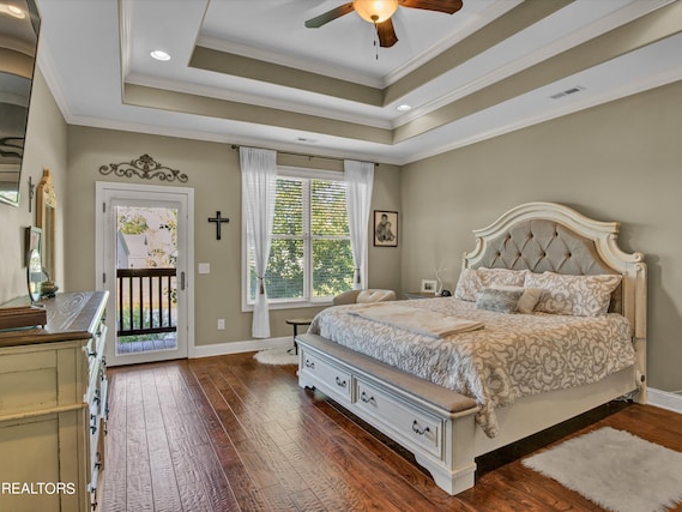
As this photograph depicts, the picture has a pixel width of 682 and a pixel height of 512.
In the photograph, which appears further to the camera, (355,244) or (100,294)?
(355,244)

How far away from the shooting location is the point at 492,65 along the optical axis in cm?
358

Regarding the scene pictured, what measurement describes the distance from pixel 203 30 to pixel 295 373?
3341 mm

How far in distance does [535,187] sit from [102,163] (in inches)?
184

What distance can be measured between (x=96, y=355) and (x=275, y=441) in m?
1.31

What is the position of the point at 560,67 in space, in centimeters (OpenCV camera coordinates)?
(179, -153, 324)

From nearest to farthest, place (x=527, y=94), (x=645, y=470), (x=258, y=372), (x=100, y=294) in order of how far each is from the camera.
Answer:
(x=645, y=470) → (x=100, y=294) → (x=527, y=94) → (x=258, y=372)

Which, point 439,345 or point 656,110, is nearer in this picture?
point 439,345

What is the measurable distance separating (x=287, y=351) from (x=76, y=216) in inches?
109

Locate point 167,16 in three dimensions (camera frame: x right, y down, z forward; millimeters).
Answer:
(-1200, -1659, 2827)

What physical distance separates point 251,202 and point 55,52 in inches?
98.0

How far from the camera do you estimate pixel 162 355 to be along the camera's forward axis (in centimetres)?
476

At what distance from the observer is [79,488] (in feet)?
5.02

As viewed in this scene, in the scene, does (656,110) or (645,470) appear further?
(656,110)

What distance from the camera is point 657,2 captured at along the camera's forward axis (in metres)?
2.62

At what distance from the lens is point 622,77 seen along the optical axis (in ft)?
10.7

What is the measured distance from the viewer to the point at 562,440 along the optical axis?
8.84ft

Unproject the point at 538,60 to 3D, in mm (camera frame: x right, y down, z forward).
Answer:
(1678, -1655, 3379)

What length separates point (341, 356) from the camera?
314 centimetres

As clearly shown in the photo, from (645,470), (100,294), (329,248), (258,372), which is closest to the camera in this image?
(645,470)

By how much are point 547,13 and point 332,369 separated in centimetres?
309

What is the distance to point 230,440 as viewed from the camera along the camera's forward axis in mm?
2792

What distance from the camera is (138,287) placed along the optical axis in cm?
472
